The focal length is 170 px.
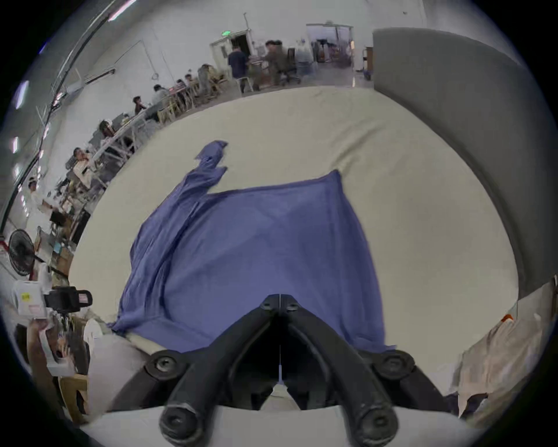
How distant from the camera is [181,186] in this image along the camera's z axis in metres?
0.43

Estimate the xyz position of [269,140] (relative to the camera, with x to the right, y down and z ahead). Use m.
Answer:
(-0.030, -0.273, 0.496)

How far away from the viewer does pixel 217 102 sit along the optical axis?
3.25 m

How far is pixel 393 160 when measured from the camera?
1.168 feet

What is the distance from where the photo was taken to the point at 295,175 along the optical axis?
37.5 centimetres

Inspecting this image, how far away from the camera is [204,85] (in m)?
3.13

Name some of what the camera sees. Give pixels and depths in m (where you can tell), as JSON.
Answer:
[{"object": "grey padded panel", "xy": [453, 121]}, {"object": "shirt", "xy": [256, 248], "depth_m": 0.286}, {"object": "sheet", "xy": [393, 182], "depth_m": 0.316}]

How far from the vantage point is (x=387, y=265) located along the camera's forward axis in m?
0.23

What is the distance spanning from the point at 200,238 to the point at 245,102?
3.302 ft

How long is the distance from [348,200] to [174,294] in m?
0.39

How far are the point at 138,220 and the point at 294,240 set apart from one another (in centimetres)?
51.5

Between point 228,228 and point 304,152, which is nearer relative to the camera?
point 228,228

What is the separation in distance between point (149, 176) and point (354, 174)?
0.80 metres

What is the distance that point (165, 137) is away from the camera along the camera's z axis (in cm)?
85.9

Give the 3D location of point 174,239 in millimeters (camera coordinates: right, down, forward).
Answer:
(-235, 36, 324)

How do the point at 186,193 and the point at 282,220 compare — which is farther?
the point at 186,193

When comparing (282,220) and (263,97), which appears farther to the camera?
(263,97)

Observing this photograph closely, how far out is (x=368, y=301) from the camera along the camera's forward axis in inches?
8.10
